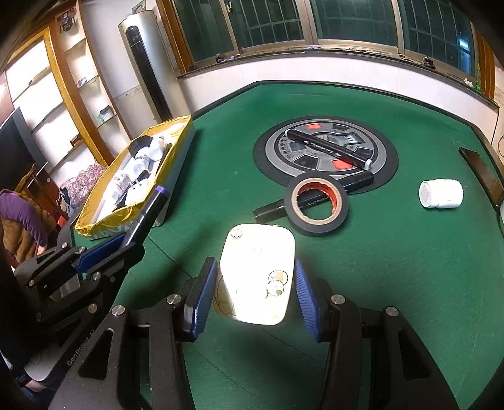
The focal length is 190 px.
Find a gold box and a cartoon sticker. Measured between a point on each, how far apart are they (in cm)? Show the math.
Gold box: pixel (106, 227), depth ≈ 21.4 cm
Cartoon sticker: pixel (258, 268), depth ≈ 10.7 cm
Difference in the image plane ≈ 20.8 cm
Depth difference = 21.4 − 10.7 = 10.7 cm
Total distance = √(difference in the image plane² + depth difference²) = √(20.8² + 10.7²) = 23.4 cm
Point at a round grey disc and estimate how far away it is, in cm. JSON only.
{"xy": [283, 148], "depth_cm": 27.6}
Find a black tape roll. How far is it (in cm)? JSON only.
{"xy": [316, 207], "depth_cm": 19.2}
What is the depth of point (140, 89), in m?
1.385
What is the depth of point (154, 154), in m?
0.336
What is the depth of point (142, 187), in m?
0.253
